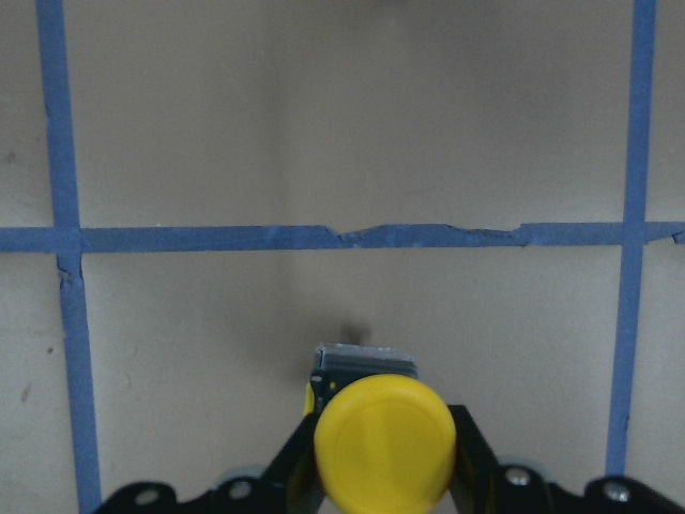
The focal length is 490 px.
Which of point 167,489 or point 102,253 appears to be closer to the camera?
point 167,489

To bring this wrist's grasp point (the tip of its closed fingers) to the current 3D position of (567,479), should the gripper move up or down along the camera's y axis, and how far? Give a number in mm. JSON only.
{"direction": "down", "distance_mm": 44}

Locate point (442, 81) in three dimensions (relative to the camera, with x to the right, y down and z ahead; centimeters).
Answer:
(3.8, -6.9, 19.9)

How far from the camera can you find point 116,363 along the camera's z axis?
0.205 metres

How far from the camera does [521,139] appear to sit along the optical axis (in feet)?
0.673

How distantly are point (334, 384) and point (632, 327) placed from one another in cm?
14.7

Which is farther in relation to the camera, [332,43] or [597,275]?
[597,275]

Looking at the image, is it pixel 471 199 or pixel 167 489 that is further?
pixel 471 199

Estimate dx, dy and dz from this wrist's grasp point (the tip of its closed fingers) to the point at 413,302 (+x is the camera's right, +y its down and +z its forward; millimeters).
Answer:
(17, -39, 52)

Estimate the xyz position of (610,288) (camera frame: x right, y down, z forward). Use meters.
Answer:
(0.115, 0.015, 0.217)

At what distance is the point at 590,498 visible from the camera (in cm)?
10.4

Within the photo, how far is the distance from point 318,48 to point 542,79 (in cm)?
9.2

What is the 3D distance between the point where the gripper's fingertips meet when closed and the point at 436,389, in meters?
0.064

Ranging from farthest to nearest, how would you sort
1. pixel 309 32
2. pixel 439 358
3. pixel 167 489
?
pixel 439 358 → pixel 309 32 → pixel 167 489

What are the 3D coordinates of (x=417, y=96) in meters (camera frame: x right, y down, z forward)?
(0.028, -0.063, 0.200)

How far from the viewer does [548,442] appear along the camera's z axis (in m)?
0.225

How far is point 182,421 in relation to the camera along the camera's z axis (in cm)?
21.1

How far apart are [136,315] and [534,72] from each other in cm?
19.1

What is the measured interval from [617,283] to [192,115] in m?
0.193

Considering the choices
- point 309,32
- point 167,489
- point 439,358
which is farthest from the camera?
point 439,358

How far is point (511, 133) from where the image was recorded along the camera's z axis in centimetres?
20.4

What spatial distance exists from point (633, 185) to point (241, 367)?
18.4 cm

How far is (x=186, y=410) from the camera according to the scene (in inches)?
8.28

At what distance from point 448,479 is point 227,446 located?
0.117 metres

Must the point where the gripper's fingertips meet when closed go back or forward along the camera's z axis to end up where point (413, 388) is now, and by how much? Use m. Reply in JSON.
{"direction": "back", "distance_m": 0.027}

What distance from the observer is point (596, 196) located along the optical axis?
21.1 cm

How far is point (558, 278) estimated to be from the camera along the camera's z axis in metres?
0.215
